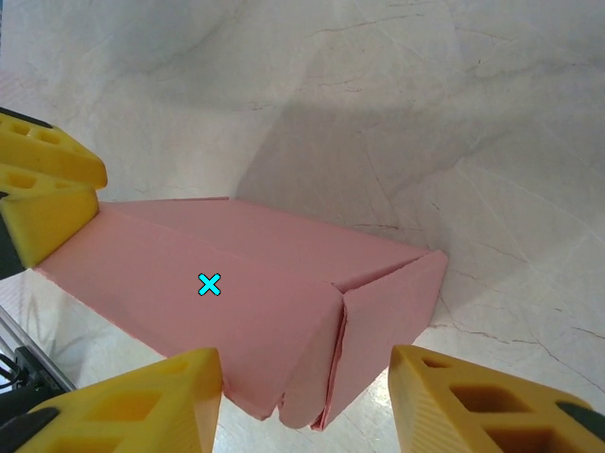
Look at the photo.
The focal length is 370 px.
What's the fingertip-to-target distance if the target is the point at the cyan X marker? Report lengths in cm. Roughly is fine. Approximately 5 cm.
